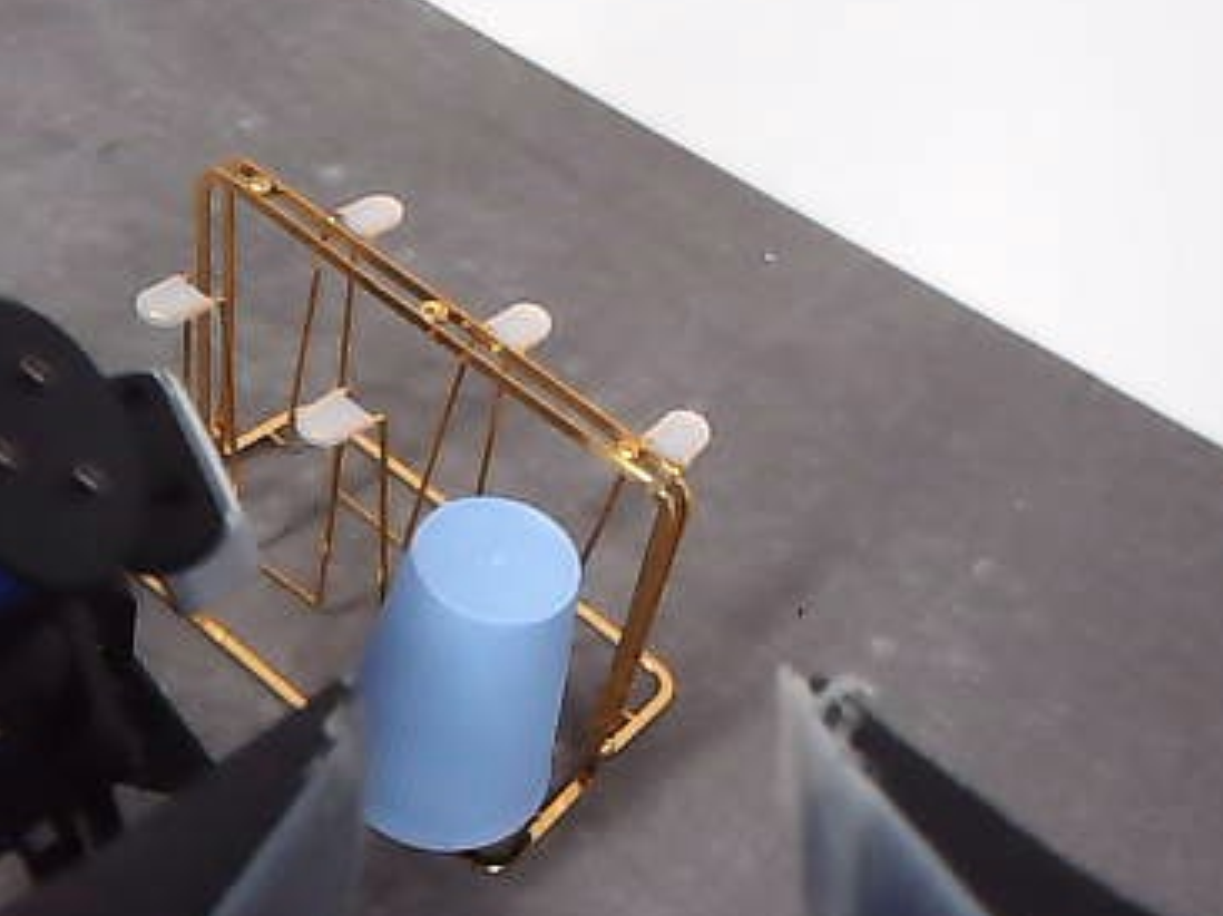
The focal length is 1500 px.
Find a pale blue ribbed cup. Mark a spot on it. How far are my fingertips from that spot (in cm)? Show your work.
Where the fingertips would meet: at (603, 717), depth ≈ 13.4 cm
Pale blue ribbed cup: at (462, 673), depth ≈ 47.6 cm
Forward = object depth − fingertip depth = 47.6 − 13.4 = 34.2 cm
Right of the fingertips ≈ -4.5 cm
Down from the fingertips ≈ 5.2 cm
Straight-line distance = √(forward² + right² + down²) = √(34.2² + (-4.5)² + 5.2²) = 34.9 cm
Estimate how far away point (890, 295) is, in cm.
88.4
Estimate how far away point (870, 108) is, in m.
0.871
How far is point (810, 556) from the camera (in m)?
0.720
